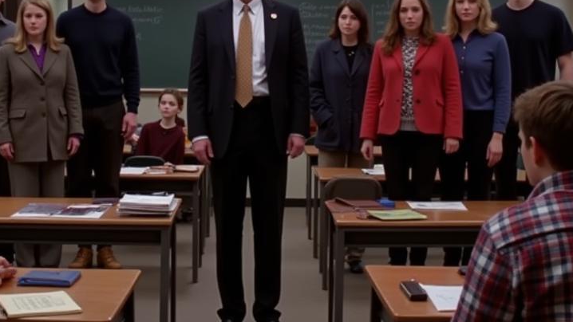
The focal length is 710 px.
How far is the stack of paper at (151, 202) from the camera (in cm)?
286.1
